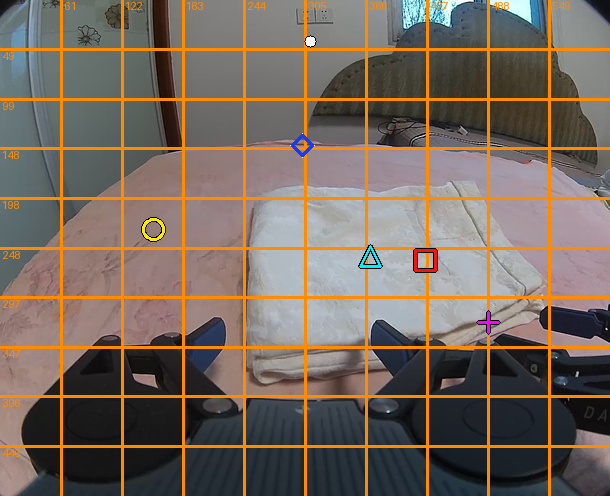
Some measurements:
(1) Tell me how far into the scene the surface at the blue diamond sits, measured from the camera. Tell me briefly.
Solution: 0.640 metres.
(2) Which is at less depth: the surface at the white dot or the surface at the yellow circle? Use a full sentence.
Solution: The surface at the yellow circle is closer to the camera.
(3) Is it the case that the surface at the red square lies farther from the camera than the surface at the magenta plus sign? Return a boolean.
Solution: True
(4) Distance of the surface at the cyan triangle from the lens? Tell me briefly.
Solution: Somewhere near 0.260 metres.
